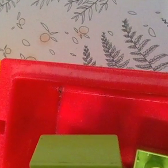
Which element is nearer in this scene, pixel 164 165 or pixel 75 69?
pixel 75 69

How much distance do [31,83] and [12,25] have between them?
0.356ft

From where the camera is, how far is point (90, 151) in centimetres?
8.7

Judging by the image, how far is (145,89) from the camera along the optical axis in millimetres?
102

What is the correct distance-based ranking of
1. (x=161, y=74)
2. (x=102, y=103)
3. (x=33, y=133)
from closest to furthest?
(x=161, y=74) → (x=33, y=133) → (x=102, y=103)

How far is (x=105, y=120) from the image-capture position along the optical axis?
0.175 m

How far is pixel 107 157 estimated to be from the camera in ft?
0.272

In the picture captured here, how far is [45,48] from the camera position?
194mm

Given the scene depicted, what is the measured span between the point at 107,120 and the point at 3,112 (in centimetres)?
8.8

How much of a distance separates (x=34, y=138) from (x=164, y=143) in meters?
0.095

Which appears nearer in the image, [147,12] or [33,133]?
[33,133]

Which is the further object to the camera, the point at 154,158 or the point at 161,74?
the point at 154,158

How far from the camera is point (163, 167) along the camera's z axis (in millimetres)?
145

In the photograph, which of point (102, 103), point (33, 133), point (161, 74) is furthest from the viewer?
point (102, 103)

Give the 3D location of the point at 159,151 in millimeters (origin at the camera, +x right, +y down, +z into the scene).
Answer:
(56, 49, 164)

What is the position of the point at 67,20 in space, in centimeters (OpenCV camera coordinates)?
(-1.4, -5.3, 19.2)

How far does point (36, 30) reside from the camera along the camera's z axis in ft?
0.646

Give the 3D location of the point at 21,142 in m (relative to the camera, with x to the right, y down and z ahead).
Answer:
(-0.035, 0.032, 0.121)

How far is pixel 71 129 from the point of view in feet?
0.587

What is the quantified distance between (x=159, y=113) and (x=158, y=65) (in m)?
0.037

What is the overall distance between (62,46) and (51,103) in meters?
0.053

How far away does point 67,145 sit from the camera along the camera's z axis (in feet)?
0.301

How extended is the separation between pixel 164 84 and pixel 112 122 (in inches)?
3.20
